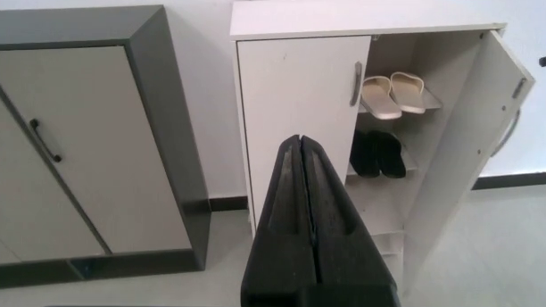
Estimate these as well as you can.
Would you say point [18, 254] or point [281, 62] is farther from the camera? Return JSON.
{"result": "point [18, 254]"}
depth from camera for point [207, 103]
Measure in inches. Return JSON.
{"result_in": 32.4}
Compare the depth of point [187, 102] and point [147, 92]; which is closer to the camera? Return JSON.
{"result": "point [147, 92]"}
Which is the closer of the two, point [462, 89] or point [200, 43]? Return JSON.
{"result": "point [462, 89]"}
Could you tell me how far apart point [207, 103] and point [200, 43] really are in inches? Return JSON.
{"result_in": 6.4}
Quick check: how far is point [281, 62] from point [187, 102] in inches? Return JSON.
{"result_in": 15.8}
